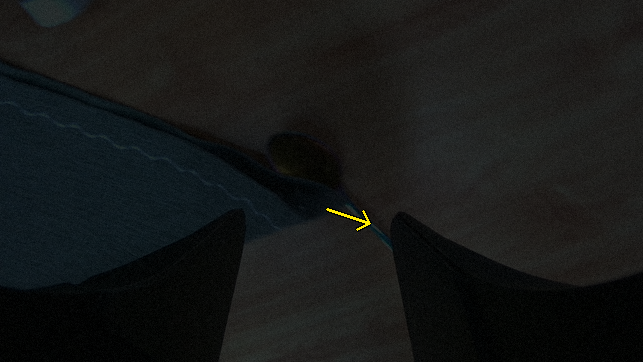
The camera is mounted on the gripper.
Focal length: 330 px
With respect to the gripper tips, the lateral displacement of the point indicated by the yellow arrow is 3.5 centimetres to the right.
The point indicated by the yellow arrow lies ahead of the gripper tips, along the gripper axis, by 3.1 centimetres.
